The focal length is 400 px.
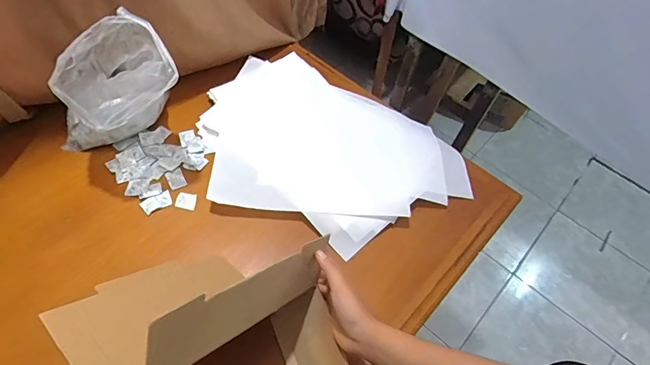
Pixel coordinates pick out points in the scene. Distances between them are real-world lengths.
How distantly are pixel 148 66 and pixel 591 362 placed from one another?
154.1 centimetres

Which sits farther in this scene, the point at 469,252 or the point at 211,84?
the point at 211,84

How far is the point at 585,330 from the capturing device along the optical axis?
135.0 cm

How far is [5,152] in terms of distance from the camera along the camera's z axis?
0.711 metres

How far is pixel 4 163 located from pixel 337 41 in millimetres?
1529

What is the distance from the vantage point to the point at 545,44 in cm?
78.3

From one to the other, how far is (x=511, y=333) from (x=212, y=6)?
1.315m

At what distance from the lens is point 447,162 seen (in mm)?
773

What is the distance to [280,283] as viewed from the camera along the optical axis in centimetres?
48.0

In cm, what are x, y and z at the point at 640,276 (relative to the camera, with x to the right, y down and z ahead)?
(108.5, 33.0, 144.1)

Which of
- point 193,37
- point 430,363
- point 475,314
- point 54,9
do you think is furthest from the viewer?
point 475,314

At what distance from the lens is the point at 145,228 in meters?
0.644

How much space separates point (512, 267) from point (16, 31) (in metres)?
1.525

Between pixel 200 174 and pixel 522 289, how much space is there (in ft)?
4.012

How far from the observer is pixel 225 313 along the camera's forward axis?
0.449 m

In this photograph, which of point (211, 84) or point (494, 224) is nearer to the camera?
point (494, 224)

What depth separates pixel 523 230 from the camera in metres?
1.569

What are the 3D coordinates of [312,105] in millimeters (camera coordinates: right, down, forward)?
(-28, -153, 825)

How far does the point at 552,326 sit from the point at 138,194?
136.3 centimetres

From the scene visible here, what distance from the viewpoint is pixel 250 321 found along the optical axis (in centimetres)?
45.5

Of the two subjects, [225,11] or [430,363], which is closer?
[430,363]

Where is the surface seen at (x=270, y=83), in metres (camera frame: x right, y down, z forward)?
(-0.115, -0.202, 0.837)

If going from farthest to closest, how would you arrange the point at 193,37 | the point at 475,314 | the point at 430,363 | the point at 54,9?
the point at 475,314, the point at 193,37, the point at 54,9, the point at 430,363
